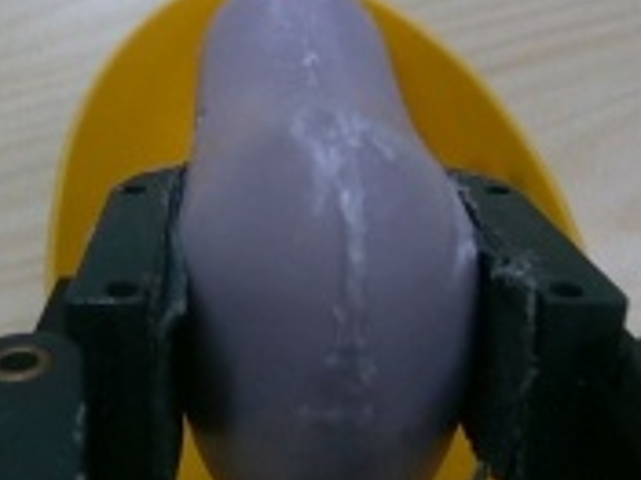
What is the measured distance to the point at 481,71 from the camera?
21.1 cm

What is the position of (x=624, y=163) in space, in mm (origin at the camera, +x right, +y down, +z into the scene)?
(72, -19, 197)

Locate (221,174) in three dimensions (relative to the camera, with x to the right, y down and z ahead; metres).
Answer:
(-0.010, -0.007, 0.082)

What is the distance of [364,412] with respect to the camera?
7.6 cm

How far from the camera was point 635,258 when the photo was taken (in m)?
0.183

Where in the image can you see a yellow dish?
[137,130]

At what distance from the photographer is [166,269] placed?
0.082m

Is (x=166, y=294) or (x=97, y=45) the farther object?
(x=97, y=45)

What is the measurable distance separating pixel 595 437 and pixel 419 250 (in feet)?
0.079

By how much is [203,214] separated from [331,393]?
2.3 cm

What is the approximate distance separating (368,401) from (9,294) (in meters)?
0.121

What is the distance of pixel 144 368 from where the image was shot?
7.4cm

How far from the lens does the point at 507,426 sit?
81 mm

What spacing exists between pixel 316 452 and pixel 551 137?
0.144 meters

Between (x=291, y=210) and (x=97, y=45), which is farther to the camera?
(x=97, y=45)

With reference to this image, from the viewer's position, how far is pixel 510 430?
0.080 meters

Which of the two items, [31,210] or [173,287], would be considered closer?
[173,287]

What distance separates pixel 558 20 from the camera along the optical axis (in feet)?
0.729
